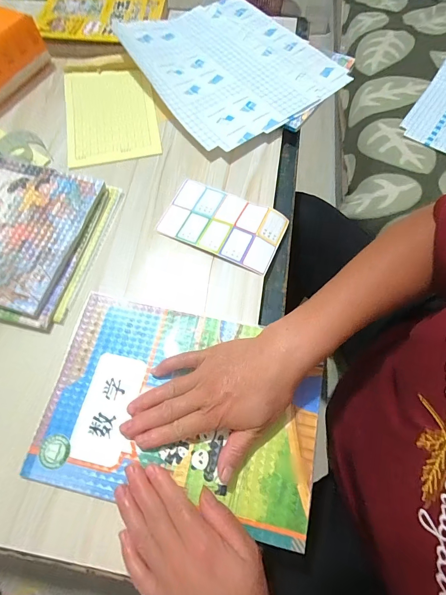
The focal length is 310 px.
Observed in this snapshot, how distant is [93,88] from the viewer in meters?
0.474

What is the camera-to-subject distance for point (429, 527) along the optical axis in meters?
0.187

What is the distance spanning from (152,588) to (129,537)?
3.8cm

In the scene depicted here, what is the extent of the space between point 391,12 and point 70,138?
0.923 metres

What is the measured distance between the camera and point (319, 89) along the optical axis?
1.523 feet

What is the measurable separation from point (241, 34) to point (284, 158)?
25.7cm

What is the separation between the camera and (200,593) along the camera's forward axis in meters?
0.221

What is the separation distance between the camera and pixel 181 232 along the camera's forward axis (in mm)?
379

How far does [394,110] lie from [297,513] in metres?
0.785

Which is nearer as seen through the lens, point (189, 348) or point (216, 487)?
point (216, 487)

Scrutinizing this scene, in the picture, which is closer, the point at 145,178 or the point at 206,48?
the point at 145,178

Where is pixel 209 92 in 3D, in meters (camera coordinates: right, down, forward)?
(-0.020, -0.304, 0.458)

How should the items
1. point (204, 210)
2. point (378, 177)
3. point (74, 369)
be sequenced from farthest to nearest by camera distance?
point (378, 177)
point (204, 210)
point (74, 369)

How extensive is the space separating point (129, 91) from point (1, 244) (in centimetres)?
30.3

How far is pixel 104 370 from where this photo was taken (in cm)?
31.6

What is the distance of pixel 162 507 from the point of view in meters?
0.255

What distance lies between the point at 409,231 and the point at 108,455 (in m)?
0.348

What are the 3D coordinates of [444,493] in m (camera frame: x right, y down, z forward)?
(0.135, 0.120, 0.188)

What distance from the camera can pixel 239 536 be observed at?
0.812 feet

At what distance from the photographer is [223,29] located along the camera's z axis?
0.519m

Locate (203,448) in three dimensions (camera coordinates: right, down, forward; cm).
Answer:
(-1.8, 14.0, 28.6)

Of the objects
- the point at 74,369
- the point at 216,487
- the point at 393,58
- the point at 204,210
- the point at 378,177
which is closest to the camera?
the point at 216,487
